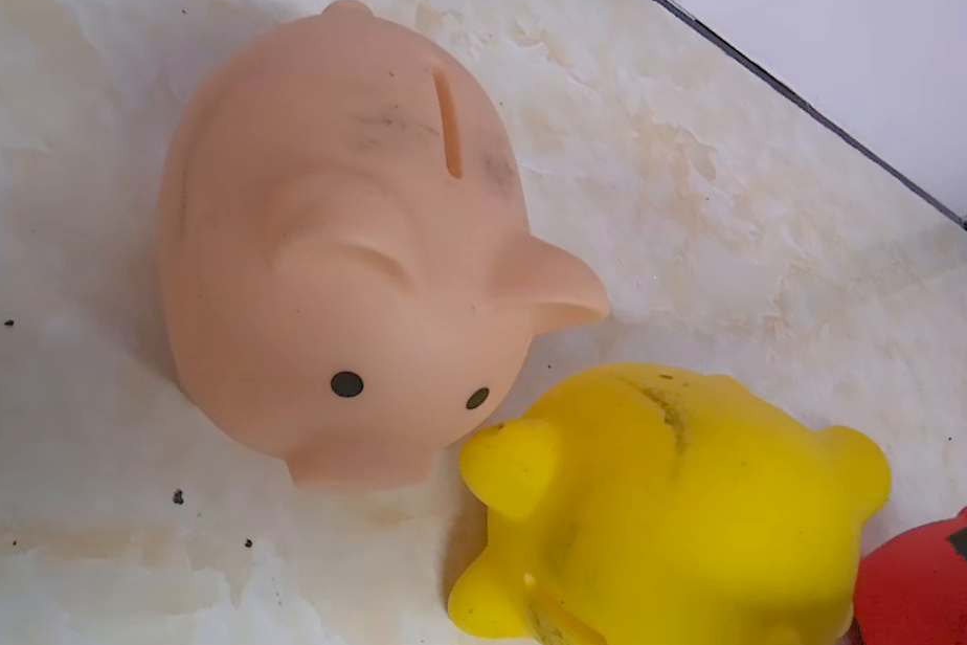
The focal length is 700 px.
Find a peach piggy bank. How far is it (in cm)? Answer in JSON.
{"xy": [366, 288], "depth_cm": 14.7}
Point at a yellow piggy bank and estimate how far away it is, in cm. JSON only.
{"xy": [680, 515], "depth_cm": 18.5}
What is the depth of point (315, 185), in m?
0.146
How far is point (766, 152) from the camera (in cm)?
48.6
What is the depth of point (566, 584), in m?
0.202
